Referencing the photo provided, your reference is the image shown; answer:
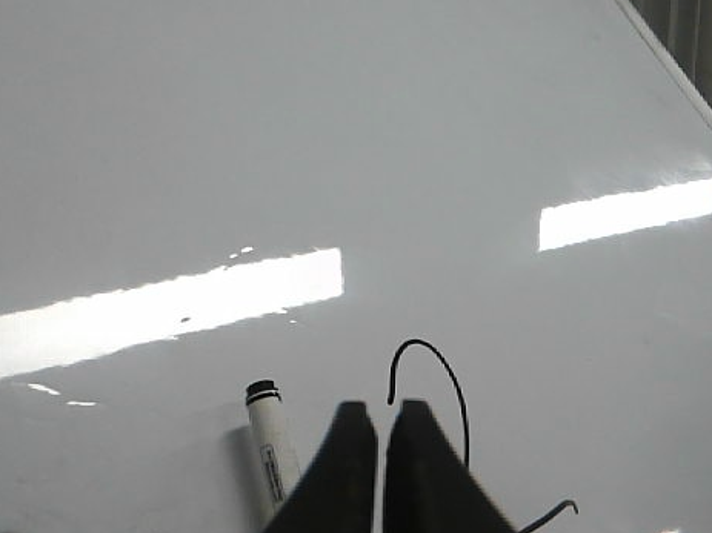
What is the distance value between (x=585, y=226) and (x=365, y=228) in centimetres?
17.2

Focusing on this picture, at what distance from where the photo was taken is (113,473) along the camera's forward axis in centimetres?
31.6

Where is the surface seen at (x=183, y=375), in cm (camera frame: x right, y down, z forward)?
(-7.8, 4.9, 34.9)

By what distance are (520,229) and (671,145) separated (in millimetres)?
219

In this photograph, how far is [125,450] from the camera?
0.322 metres

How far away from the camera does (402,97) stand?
51.0cm

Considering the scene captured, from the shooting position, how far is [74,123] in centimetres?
39.5

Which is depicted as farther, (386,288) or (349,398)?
(386,288)

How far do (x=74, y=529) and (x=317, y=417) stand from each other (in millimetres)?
113

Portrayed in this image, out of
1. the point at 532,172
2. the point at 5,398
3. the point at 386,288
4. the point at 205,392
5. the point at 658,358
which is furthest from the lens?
the point at 532,172

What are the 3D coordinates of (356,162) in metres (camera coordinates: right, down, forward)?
(0.000, -0.064, 0.459)

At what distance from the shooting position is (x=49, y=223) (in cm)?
36.3

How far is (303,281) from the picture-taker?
39.9cm

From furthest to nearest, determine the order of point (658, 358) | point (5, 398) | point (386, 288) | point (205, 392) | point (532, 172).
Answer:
1. point (532, 172)
2. point (658, 358)
3. point (386, 288)
4. point (205, 392)
5. point (5, 398)

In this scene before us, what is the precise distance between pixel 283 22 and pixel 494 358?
0.261 meters

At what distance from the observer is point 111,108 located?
0.409m

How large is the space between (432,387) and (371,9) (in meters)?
0.298

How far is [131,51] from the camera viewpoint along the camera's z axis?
0.435 m

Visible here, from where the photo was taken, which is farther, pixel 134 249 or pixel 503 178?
pixel 503 178

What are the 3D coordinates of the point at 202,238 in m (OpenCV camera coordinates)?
(-0.078, -0.014, 0.390)

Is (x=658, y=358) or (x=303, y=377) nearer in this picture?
(x=303, y=377)

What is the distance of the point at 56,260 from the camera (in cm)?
35.4

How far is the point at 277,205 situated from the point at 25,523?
0.644ft
